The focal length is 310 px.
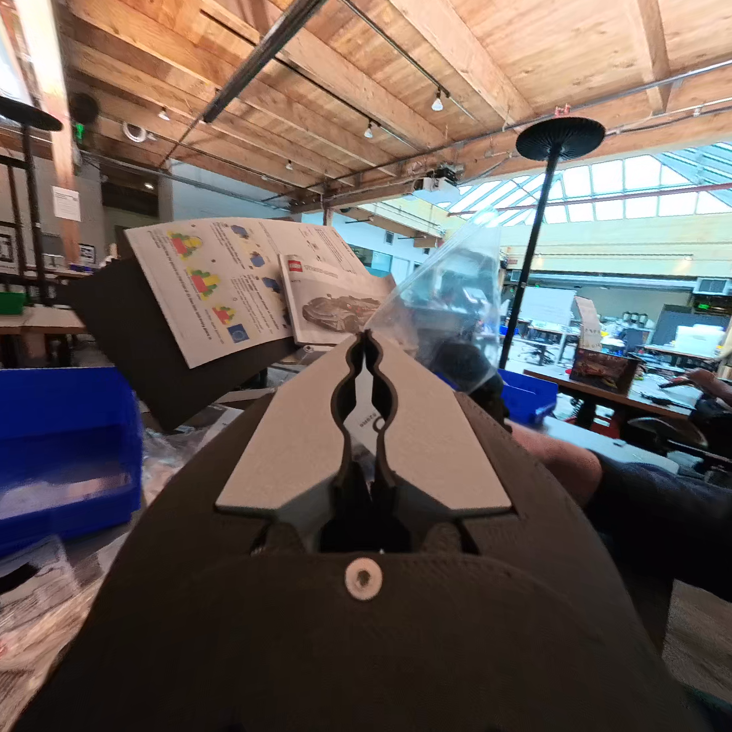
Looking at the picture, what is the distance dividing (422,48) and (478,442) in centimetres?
444.9

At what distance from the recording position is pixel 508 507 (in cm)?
6.4

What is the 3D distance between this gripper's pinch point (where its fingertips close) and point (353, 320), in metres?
0.45

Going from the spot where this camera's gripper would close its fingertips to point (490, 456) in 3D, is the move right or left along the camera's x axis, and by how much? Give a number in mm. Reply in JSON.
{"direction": "right", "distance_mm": 30}

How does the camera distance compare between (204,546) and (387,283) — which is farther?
(387,283)

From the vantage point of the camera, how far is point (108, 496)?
0.30 m

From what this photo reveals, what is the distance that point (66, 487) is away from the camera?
376mm

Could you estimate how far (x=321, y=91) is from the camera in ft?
13.20

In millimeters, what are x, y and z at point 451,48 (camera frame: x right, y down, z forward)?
(767, -2854, 2765)

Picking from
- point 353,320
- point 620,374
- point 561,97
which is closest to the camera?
point 353,320

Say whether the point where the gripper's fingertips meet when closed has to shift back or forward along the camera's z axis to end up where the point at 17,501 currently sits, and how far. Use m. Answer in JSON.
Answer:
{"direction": "forward", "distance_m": 0.192}

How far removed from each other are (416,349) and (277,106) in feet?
18.02

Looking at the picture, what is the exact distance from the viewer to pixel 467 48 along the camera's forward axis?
2.87 meters

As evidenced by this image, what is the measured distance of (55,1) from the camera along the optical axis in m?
2.84

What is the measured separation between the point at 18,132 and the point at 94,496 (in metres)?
7.76

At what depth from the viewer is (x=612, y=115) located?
3.45 m

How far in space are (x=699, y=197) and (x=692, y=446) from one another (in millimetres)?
6521

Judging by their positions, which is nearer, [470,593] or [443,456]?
[470,593]

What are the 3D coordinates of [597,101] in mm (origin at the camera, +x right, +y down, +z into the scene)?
(2472, -2826, 3278)

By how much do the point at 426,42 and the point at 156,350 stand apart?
13.746 feet

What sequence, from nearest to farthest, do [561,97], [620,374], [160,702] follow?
[160,702]
[620,374]
[561,97]

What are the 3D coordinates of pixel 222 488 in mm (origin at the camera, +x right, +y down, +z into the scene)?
(-31, 27, 67)

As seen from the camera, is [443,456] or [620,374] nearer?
[443,456]

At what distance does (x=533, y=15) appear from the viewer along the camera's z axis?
2630mm

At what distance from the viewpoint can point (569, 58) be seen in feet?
9.84

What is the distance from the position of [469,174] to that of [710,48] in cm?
253.8

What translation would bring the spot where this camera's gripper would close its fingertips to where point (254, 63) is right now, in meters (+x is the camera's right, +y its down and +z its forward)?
(-1.080, -2.925, 2.834)
